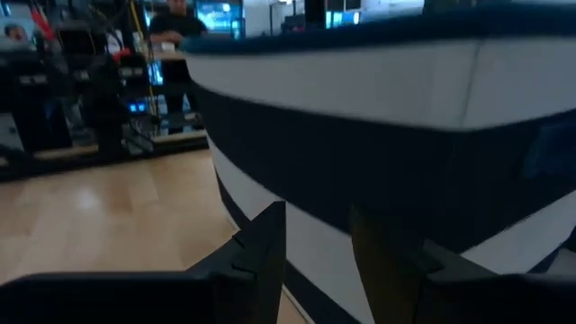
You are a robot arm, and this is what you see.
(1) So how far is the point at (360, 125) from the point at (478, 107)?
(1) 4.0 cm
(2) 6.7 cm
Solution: (1) 4.0 cm
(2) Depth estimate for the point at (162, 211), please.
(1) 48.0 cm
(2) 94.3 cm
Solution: (1) 48.0 cm
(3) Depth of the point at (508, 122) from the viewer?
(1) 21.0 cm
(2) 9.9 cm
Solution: (2) 9.9 cm
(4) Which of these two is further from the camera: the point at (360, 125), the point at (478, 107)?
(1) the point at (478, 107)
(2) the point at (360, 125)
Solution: (2) the point at (360, 125)
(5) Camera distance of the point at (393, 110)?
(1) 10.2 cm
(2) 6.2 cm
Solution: (1) 10.2 cm
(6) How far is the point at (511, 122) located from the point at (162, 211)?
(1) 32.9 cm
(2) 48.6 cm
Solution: (2) 48.6 cm
